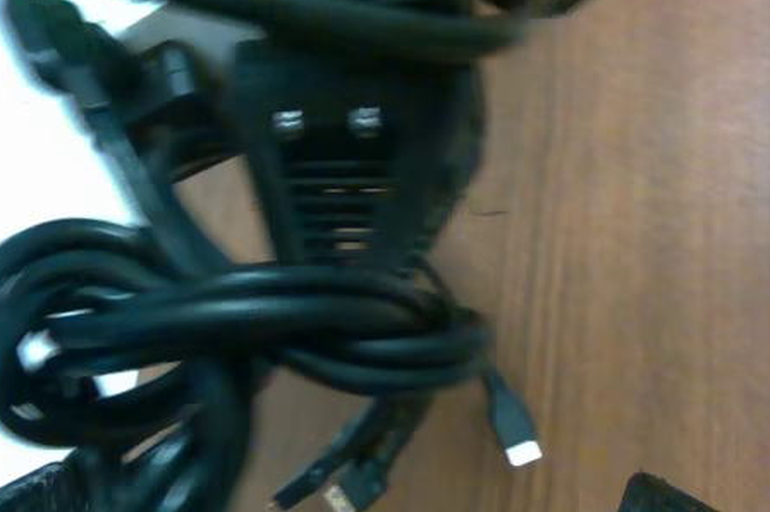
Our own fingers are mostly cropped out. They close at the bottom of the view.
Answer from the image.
1. Along the approach axis, how far is the small plug near <509, 414> ahead of the jaws? Round it. Tell me briefly.
Approximately 7 in.
2. does the gripper need to shift right to line up with the small plug near <509, 414>
Yes
